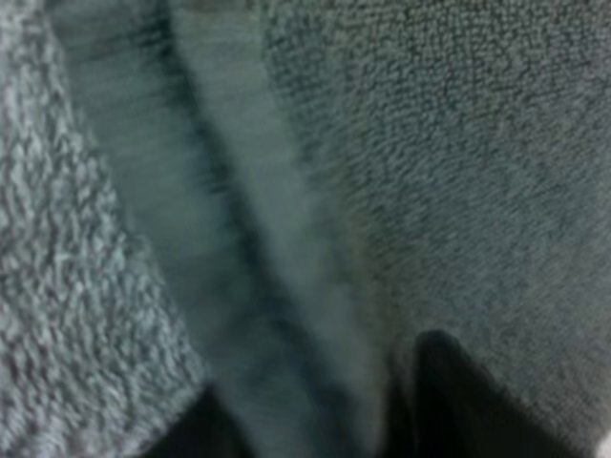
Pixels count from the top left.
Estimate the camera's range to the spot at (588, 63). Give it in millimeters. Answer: 111 millimeters
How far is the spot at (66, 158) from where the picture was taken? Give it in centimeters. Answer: 9.6 centimeters
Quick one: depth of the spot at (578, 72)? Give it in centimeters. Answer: 11.2 centimeters
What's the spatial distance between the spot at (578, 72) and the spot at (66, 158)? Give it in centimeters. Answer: 9.4 centimeters
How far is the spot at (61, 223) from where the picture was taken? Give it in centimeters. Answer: 9.9 centimeters
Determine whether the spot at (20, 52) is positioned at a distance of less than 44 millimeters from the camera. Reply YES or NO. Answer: NO
